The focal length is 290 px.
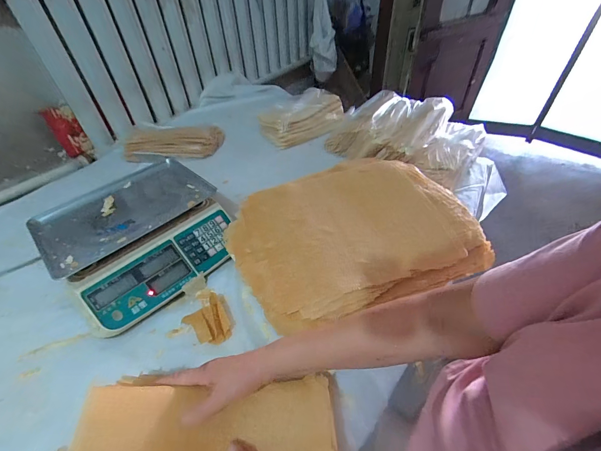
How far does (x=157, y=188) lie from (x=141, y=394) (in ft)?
1.507

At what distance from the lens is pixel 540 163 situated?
1.915m

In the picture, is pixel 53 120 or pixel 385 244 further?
pixel 53 120

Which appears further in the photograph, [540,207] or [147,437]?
[540,207]

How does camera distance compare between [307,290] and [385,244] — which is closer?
[307,290]

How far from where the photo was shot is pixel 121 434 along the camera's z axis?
1.016 ft

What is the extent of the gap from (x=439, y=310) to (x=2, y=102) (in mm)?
1216

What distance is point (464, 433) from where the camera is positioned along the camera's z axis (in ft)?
1.170

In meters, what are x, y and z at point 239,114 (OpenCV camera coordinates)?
(-0.251, -0.457, 1.209)

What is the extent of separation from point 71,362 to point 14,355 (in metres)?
0.103

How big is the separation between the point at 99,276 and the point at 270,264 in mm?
315

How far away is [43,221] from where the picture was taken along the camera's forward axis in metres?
0.612

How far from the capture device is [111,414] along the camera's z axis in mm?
315

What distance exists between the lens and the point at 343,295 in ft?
1.444

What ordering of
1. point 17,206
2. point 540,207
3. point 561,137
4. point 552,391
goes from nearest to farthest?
point 552,391 < point 17,206 < point 540,207 < point 561,137

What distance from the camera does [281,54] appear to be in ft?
4.770

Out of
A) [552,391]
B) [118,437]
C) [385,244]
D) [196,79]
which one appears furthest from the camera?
[196,79]

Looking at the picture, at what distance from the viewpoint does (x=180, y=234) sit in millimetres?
602

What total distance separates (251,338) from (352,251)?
0.241 metres

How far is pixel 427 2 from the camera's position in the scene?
141.8cm

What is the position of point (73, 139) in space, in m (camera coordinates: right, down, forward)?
(-0.747, -0.284, 0.962)

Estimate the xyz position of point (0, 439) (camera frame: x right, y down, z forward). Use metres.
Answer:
(-0.437, 0.311, 0.425)

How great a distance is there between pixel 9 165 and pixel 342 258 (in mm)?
1059
